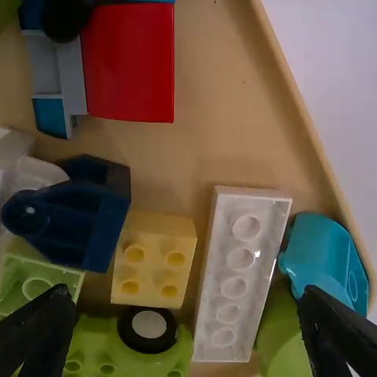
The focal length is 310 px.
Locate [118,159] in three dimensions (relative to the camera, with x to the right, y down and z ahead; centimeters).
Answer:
(-3.0, -1.3, 13.1)

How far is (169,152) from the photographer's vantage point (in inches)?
5.16

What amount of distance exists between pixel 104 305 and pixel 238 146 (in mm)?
103

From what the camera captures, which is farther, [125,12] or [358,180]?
[358,180]

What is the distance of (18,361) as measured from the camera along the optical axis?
6.5 centimetres

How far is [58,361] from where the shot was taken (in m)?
0.08

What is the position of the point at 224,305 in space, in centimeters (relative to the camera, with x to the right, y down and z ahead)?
(1.8, 5.9, 15.2)

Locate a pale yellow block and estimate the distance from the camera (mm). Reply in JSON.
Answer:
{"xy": [153, 259], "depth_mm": 128}

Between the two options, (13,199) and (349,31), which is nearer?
(13,199)

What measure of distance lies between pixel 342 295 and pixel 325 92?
0.277 ft

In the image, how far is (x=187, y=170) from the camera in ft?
0.44

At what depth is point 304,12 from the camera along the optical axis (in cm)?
11.6

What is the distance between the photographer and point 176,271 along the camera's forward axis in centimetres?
13.1

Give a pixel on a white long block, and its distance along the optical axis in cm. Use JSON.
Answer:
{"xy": [240, 271], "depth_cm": 14.4}

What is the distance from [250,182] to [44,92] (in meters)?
0.09

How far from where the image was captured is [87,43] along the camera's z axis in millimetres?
96

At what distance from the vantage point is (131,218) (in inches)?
5.17

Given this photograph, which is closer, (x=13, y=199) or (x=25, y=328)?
(x=25, y=328)

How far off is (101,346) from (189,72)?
0.13 metres
